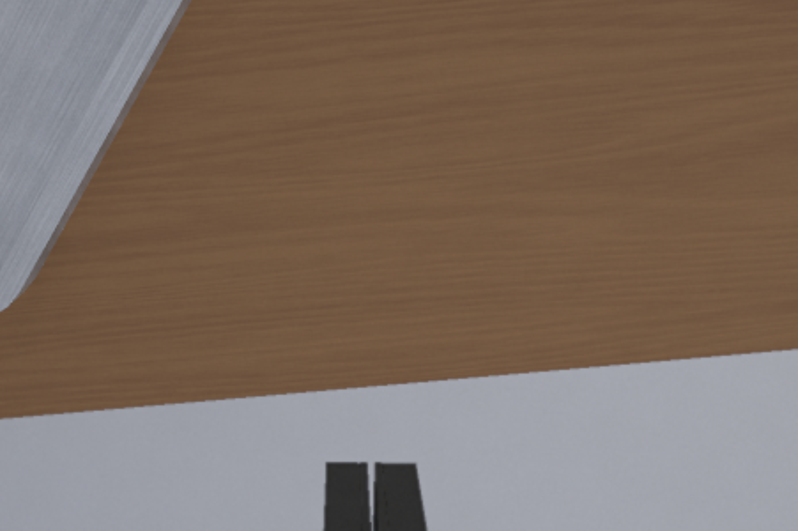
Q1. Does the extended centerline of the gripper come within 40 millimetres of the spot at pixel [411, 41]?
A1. No.

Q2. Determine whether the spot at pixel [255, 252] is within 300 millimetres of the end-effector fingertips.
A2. Yes.

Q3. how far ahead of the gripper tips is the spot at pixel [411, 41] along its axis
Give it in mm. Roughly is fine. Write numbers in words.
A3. One hundred twenty-eight millimetres.

